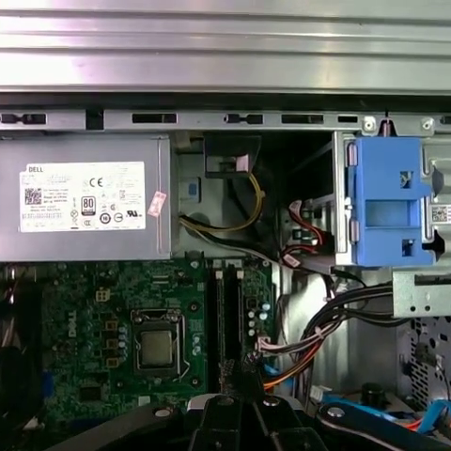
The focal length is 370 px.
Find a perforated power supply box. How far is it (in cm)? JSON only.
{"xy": [65, 196], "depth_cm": 23.2}
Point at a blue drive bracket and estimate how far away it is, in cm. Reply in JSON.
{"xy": [386, 188], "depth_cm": 23.2}
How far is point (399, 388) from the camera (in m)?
0.404
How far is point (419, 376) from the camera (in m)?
0.380
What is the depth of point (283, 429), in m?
0.091
